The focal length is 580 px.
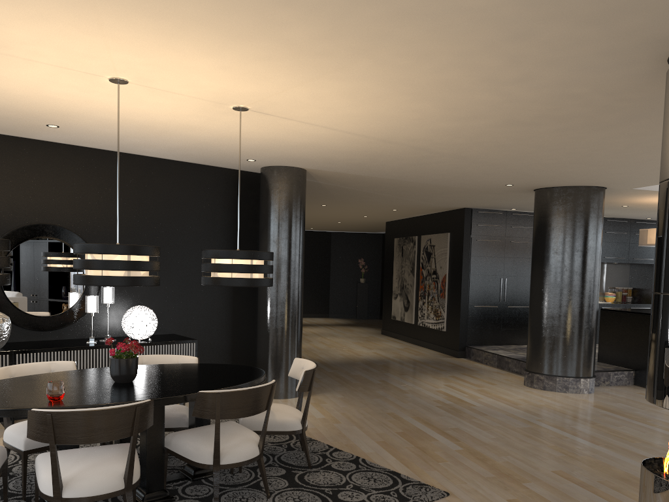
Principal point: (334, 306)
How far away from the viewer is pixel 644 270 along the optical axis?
12.0 metres

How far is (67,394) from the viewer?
3448 mm

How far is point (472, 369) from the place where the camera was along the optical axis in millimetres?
9355

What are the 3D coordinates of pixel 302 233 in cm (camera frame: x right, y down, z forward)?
(-39, -87, 688)

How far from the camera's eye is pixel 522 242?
35.4 ft

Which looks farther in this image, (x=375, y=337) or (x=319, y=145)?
(x=375, y=337)

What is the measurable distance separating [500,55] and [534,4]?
60 cm

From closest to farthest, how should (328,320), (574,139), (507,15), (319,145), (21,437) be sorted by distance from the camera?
(507,15)
(21,437)
(574,139)
(319,145)
(328,320)

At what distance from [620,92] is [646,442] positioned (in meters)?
3.42

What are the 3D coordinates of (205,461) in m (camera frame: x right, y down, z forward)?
(-0.81, 0.97, 3.61)

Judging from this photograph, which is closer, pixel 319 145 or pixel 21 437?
pixel 21 437

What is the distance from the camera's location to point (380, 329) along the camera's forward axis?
50.4 feet

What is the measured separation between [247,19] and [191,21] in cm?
28

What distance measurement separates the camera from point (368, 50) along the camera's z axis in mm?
3082

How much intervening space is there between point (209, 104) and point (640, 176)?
5.08 m

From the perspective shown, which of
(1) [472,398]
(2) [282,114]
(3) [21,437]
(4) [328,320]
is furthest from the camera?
(4) [328,320]

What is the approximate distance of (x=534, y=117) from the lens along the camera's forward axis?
4.30 metres

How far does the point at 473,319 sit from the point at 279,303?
498 cm

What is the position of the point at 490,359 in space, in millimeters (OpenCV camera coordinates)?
(2655, 901, 9827)

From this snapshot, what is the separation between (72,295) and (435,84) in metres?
4.21

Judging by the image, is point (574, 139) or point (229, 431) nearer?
point (229, 431)

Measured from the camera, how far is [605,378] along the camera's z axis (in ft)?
27.1

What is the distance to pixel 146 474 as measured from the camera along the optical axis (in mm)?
3707
